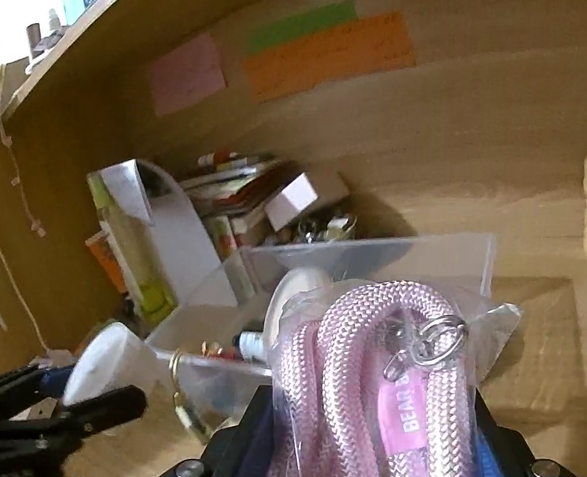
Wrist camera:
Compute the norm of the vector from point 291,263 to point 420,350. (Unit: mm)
279 mm.
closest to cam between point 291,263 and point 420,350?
Point 420,350.
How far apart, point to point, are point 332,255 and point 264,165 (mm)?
157 mm.
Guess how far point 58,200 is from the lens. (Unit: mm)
491 mm.
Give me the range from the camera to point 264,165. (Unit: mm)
448 mm.
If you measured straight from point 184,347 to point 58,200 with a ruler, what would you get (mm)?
338 mm.
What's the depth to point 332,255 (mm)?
352 mm.
